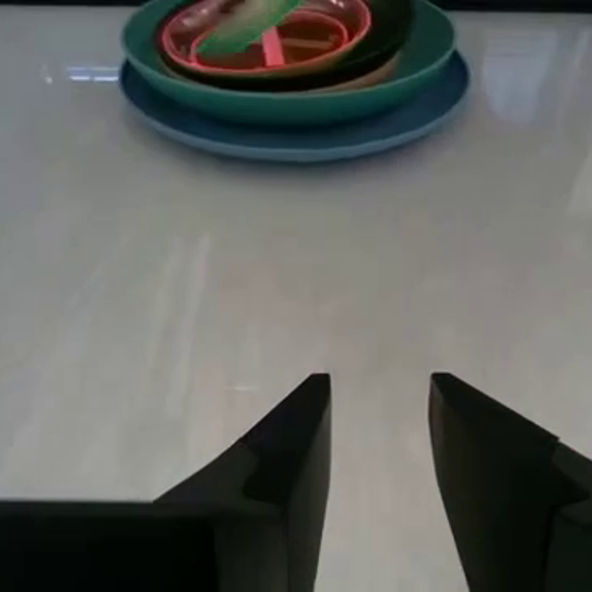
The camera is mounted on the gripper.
The gap between the jaw tips and the small green plate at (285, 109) is about 25.8 centimetres.
